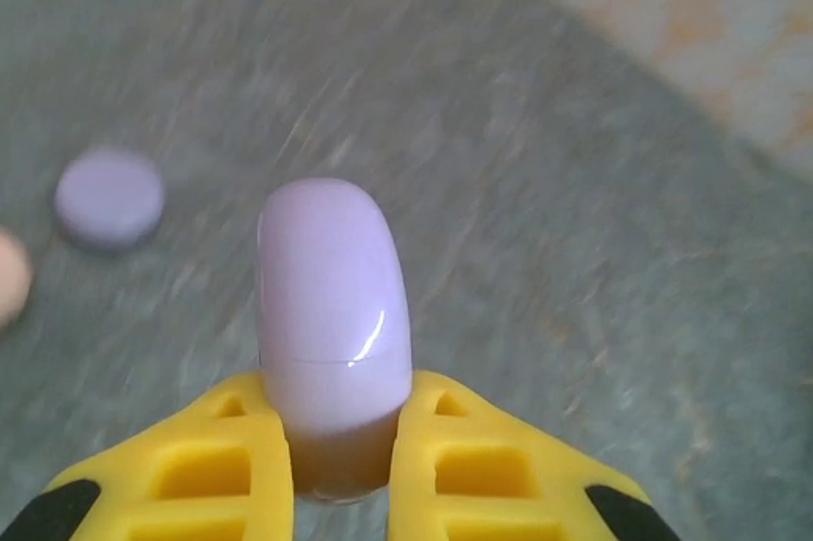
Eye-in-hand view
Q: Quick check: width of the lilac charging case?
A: 0.7 in.
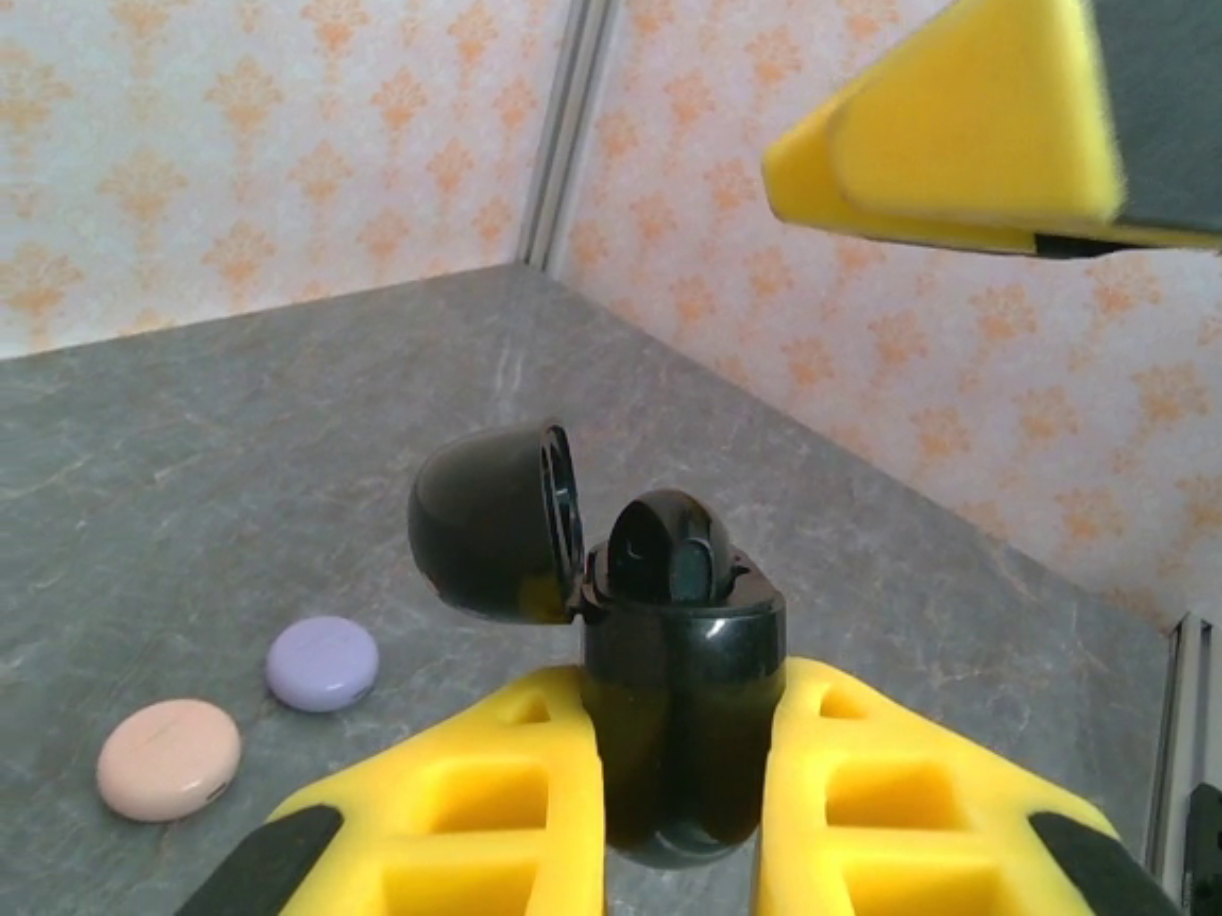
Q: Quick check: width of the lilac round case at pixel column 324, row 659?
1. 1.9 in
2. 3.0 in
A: 1. 1.9 in
